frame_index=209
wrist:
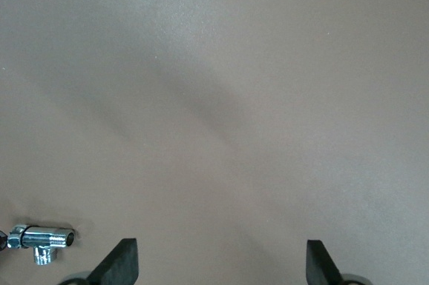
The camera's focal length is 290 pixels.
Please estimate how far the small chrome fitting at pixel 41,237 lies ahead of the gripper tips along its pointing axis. 125 mm
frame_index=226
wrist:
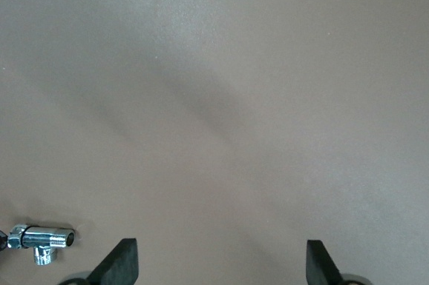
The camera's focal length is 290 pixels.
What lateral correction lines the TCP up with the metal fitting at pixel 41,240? left: 194 mm
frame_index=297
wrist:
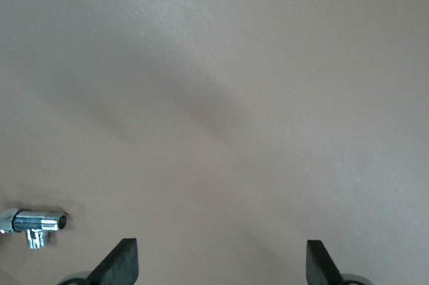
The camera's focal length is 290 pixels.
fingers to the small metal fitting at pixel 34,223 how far 235 mm
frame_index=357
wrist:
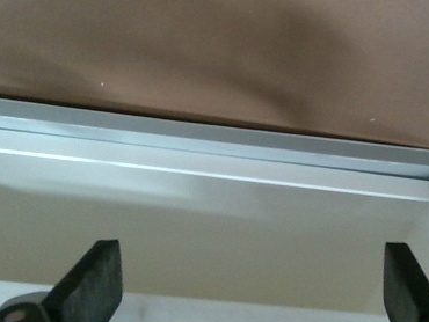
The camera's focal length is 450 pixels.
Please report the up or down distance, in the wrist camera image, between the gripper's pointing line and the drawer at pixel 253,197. up: 11 mm
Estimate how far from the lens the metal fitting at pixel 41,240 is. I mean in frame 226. 293 mm
